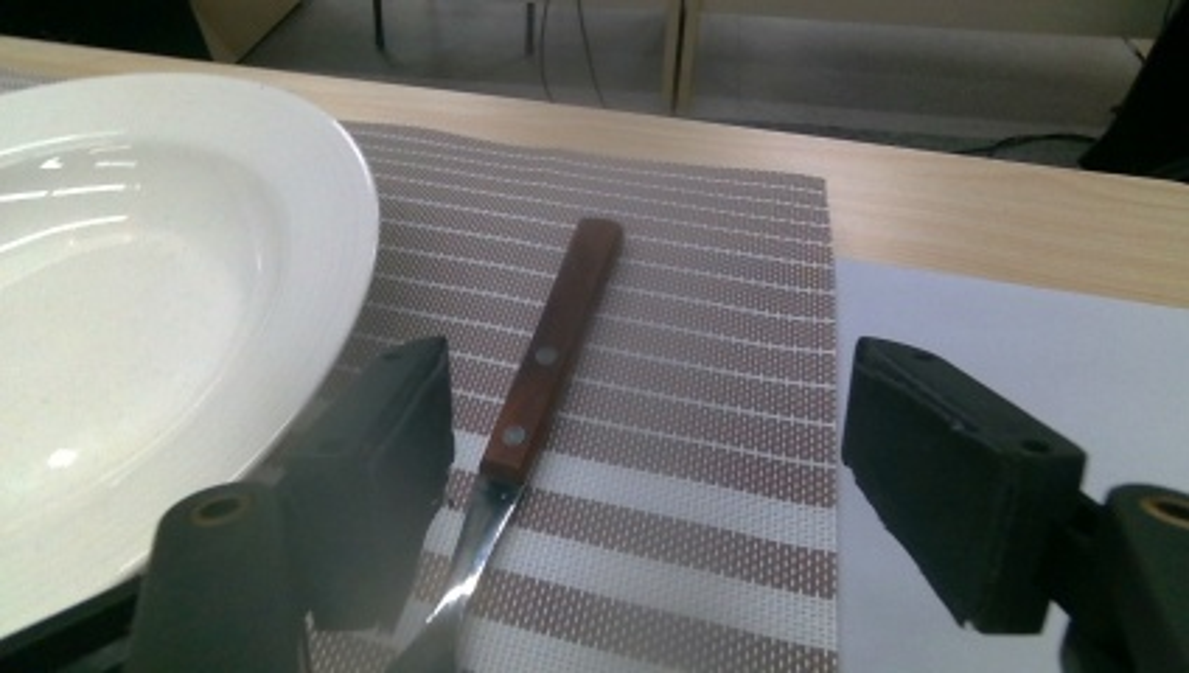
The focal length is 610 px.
Q: For this photo, is the brown wooden handle or the white plate closer to the camera?
A: The brown wooden handle.
Q: Would a 3 centimetres slot accommodate the brown wooden handle widthwise?
A: Yep.
